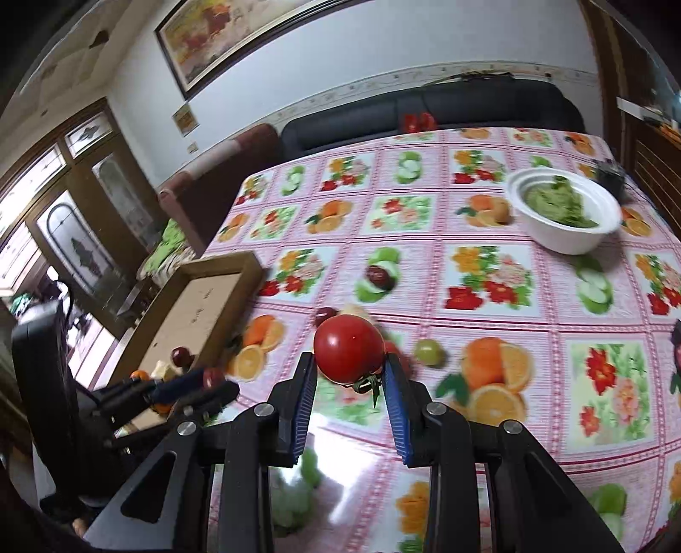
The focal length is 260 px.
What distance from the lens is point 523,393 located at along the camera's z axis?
0.513 feet

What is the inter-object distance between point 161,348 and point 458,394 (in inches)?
16.10

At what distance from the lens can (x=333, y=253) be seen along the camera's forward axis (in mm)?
353

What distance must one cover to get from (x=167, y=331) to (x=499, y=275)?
0.48m

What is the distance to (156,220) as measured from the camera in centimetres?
262.3

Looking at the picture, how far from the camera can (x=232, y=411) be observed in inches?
9.10

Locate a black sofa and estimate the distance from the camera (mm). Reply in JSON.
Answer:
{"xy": [482, 106], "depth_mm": 944}

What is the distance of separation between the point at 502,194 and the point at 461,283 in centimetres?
19.5

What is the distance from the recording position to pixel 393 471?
0.15m

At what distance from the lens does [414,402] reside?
0.08m

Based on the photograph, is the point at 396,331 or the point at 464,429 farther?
the point at 396,331

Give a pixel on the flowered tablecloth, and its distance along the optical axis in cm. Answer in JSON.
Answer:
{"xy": [490, 272], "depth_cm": 24.5}

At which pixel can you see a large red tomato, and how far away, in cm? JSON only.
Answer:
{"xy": [349, 348], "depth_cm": 10.9}

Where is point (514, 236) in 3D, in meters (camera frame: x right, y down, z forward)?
(0.199, -0.067, 0.261)

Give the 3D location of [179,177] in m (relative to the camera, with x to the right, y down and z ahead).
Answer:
(-0.909, -0.629, 1.107)

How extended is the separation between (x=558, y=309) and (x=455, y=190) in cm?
24.6

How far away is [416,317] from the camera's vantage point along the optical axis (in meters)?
0.24

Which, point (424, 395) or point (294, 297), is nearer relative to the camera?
point (424, 395)

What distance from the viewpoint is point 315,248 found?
1.231 ft

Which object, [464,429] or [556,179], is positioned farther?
[556,179]
